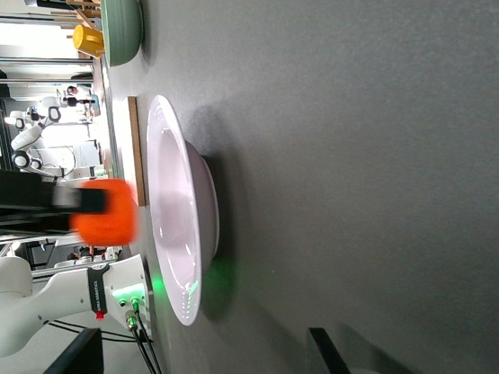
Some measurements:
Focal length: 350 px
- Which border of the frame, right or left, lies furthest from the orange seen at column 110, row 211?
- Right
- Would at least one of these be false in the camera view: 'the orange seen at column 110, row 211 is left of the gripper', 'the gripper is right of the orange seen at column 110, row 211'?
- No
